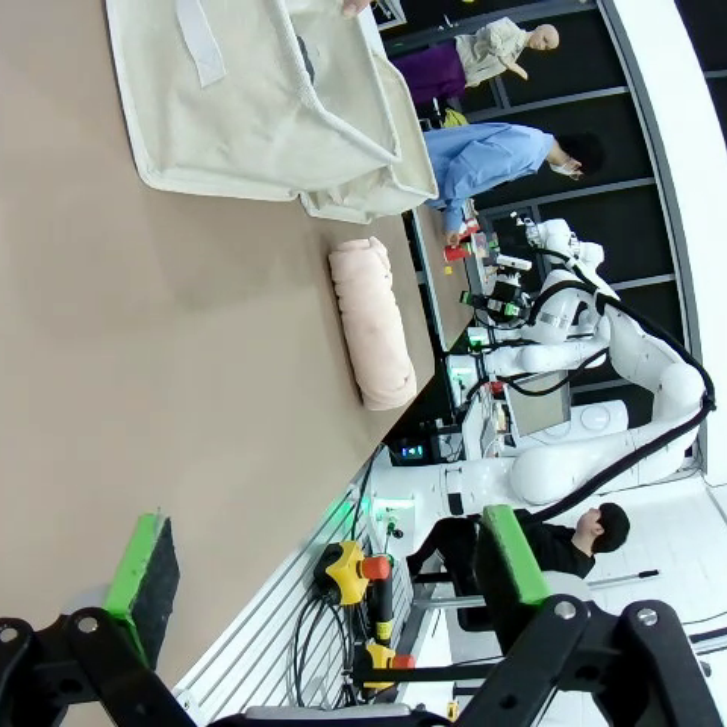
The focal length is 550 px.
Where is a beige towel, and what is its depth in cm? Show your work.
Pixel: (374, 321)
Edges: (353, 239), (392, 409)
Apparent span = √((392 - 353)² + (409 - 239)²) = 174 px
Real span ≈ 21.6 cm
Distance from the camera = focal length · real span / apparent span = 550 · 21.6 / 174 = 68.3 cm
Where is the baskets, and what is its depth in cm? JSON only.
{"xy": [259, 106], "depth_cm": 32.6}
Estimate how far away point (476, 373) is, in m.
2.203
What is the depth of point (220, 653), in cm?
57.0
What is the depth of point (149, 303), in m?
0.355
